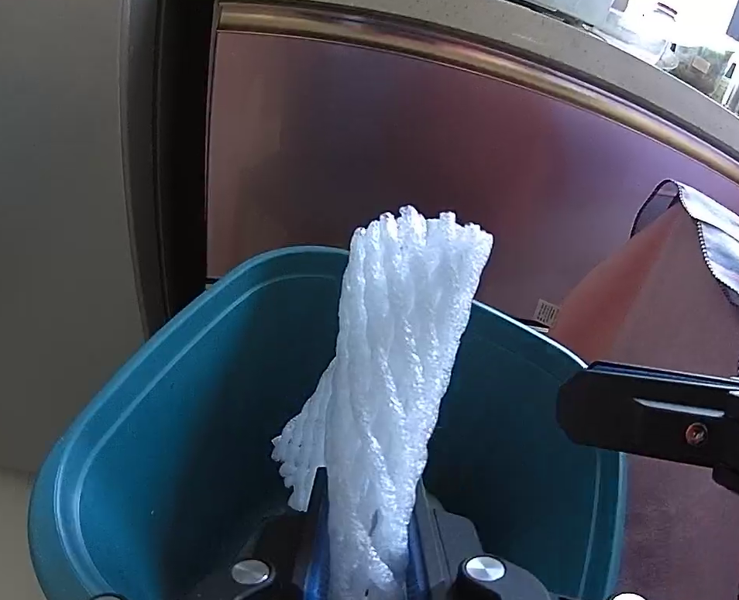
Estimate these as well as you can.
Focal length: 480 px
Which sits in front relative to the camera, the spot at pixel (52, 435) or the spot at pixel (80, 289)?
The spot at pixel (80, 289)

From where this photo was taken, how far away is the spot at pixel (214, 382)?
20.8 centimetres

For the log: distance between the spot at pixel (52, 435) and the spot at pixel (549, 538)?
67.9 centimetres

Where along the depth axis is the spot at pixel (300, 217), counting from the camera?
49.2 centimetres

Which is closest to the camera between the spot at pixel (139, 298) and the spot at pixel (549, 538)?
The spot at pixel (549, 538)

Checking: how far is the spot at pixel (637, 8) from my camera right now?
82.3 centimetres

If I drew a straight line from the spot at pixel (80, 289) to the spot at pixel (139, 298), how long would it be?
6.3 centimetres

